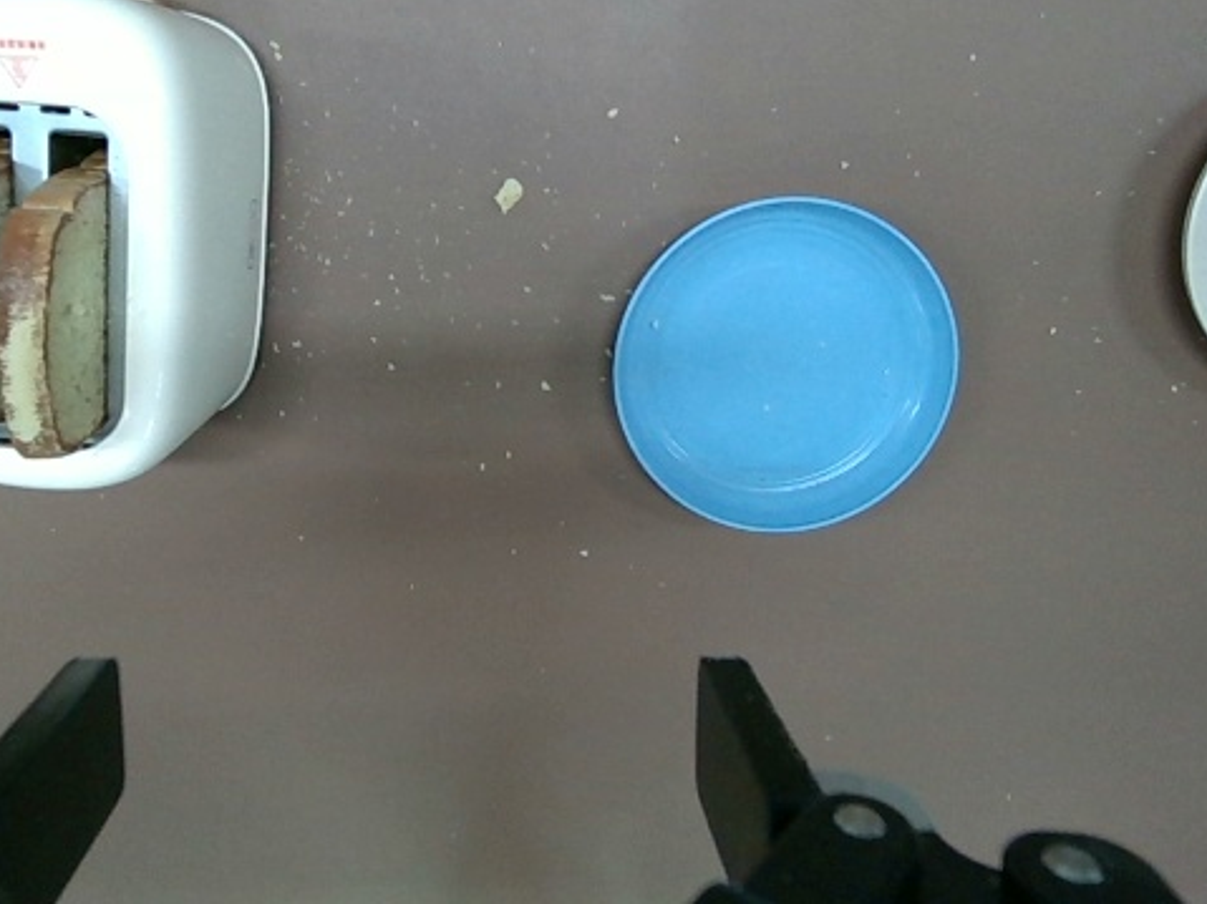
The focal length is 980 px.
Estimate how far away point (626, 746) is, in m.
0.629
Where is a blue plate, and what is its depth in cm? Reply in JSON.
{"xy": [787, 361], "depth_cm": 57.6}
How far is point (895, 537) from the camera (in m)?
0.600
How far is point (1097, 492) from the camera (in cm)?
59.2
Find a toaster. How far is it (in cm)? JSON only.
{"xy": [192, 253], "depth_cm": 43.2}
